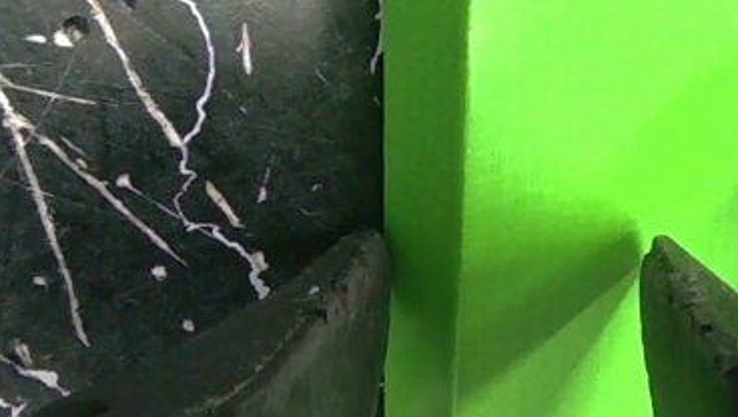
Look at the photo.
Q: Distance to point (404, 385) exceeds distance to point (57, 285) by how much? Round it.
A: approximately 2 cm
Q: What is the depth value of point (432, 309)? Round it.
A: approximately 14 cm
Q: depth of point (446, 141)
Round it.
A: approximately 12 cm
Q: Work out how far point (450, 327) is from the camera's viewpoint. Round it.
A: approximately 13 cm
